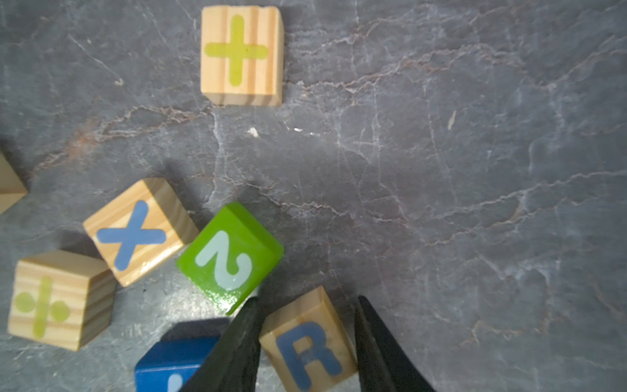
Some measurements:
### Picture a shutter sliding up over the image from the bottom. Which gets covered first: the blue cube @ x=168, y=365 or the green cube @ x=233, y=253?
The blue cube.

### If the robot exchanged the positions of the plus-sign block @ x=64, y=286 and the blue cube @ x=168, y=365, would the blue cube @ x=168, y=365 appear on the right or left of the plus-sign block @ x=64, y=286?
Left.

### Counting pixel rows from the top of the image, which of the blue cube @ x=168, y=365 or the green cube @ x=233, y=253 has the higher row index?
The blue cube.

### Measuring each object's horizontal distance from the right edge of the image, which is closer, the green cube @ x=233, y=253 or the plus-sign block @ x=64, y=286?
The green cube.

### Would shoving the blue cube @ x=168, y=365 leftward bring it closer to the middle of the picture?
No.

